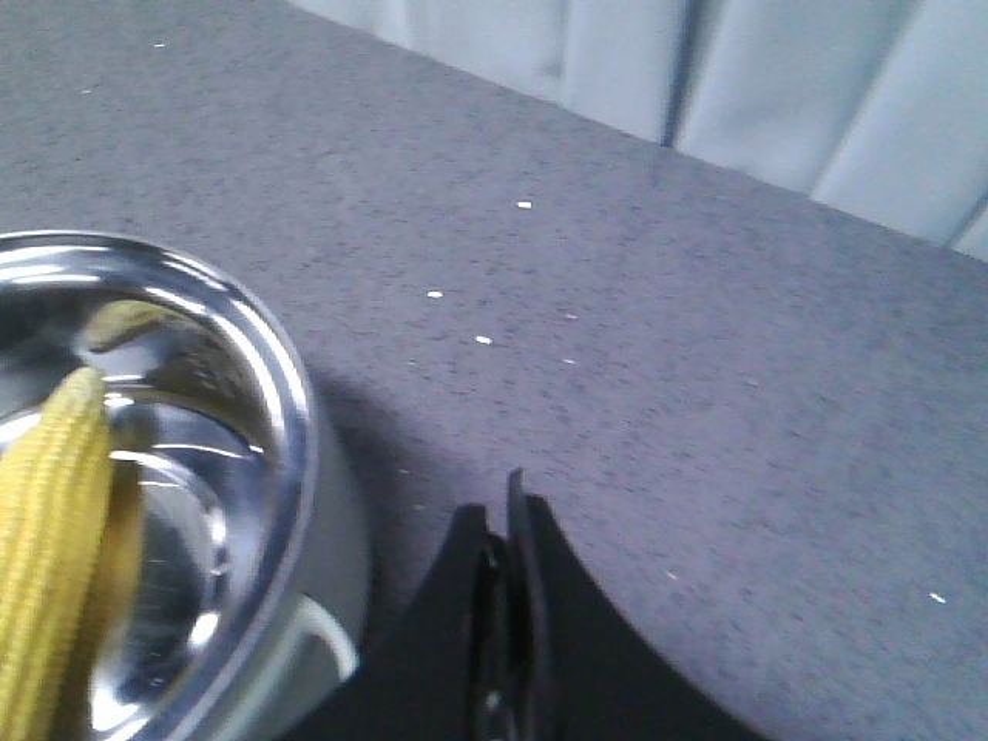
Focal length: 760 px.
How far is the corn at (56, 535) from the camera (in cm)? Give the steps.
True size ~ 12.4 cm
Edge pixels: (56, 389), (56, 703)
Size in the image = 703 - 389 = 314 px
Distance = focal length * true size / size in the image = 760 * 12.4 / 314 = 30.0 cm
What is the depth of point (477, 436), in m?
0.410
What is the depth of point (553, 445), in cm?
40.8
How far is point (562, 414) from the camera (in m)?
0.419
